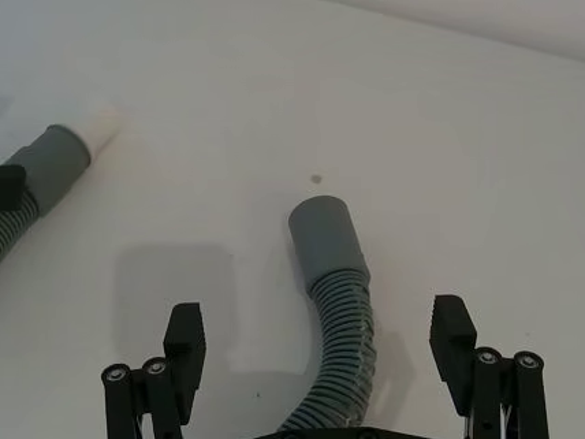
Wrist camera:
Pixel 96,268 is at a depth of 0.225m.
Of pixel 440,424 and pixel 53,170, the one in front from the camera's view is pixel 440,424.
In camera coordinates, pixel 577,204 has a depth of 0.268m.
